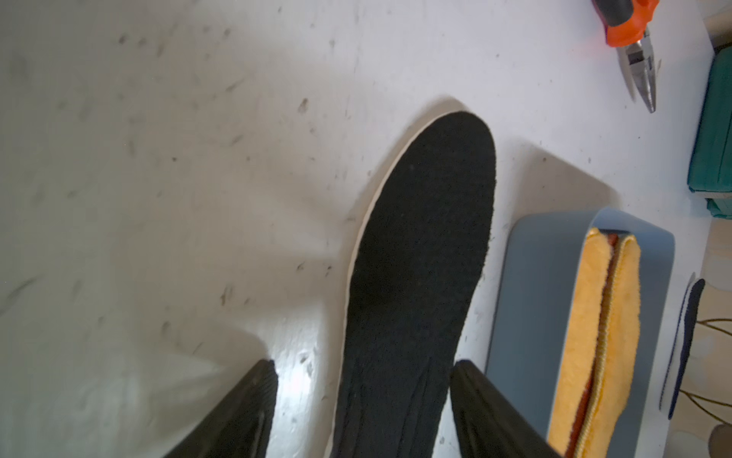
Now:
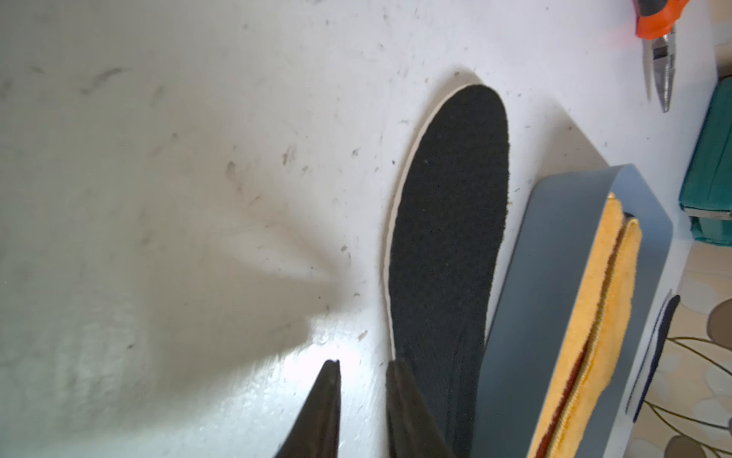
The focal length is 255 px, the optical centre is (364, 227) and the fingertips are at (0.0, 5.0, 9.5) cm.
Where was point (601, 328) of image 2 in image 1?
[605, 358]
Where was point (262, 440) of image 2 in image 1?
out of view
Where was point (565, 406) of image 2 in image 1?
[578, 440]
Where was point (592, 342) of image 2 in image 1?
[598, 374]
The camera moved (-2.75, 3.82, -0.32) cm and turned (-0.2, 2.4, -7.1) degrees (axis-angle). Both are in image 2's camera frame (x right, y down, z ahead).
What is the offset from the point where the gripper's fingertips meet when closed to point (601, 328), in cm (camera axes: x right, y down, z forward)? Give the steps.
In image 1: (605, 358)
Lens distortion: small
Corrected for the turn = (605, 358) rotated by (0.2, -2.4, 7.1) degrees = (568, 379)
Parallax in y = 379 − 328 = 51 px
Pixels from centre = 379 − 227 = 152 px
Depth = (focal length × move down − pixels from centre × move ahead) / parallax = (255 × 3.82 − 152 × (-0.32)) / 51 = (974.1 − (-48.64)) / 51 = 1022.74 / 51 = 20.1 cm
Right of the camera ≈ 18.7 cm
Down from the camera ≈ 7.4 cm
Offset = (right, down, depth) − fingertips = (18.7, 7.4, 20.1) − (0.0, 5.0, 9.5) = (18.7, 2.4, 10.6) cm
Between the fingers? no
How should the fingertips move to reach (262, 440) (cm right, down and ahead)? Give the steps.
In image 1: out of view, so can't triangulate
Depth ≈ 10.2 cm
Right of the camera ≈ -4.1 cm
Down from the camera ≈ 8.0 cm
Offset = (right, down, depth) − fingertips = (-4.1, 8.0, 10.2) − (0.0, 5.0, 9.5) = (-4.1, 3.0, 0.7) cm
Between the fingers? no
